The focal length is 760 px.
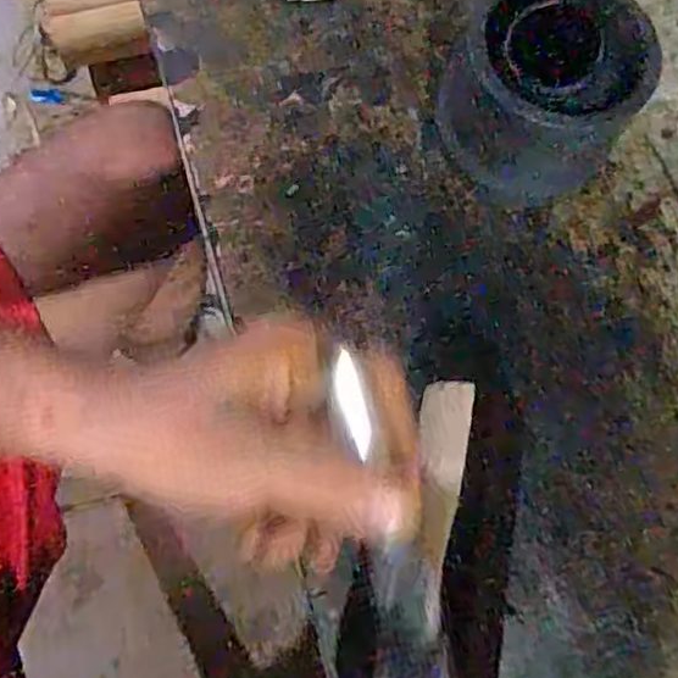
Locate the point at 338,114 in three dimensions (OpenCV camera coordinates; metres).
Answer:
(-0.001, -0.144, 0.468)

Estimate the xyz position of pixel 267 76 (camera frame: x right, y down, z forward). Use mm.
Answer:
(-46, -170, 471)

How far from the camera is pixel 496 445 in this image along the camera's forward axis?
1.398 feet

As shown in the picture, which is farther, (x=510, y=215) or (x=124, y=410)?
(x=510, y=215)

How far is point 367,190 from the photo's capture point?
0.461 m

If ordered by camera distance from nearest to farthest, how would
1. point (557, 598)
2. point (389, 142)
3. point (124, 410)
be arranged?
point (124, 410), point (557, 598), point (389, 142)

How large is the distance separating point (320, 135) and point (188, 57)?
0.106 meters

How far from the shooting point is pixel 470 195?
45.6 centimetres

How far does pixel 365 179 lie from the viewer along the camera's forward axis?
462 millimetres

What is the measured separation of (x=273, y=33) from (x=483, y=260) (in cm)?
20.3

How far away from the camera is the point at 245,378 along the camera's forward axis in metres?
0.292

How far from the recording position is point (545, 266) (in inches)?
17.73

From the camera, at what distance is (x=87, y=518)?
945mm

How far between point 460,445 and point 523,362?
0.291ft

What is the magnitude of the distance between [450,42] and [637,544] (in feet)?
1.034

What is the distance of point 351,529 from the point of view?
0.290m

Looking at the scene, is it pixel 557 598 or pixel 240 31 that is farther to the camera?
pixel 240 31

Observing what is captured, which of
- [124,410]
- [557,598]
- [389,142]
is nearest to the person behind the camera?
[124,410]

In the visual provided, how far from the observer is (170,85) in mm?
471

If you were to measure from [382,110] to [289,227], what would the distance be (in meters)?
0.098

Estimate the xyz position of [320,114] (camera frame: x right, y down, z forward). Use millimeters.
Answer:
(-12, -144, 468)

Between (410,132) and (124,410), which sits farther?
(410,132)
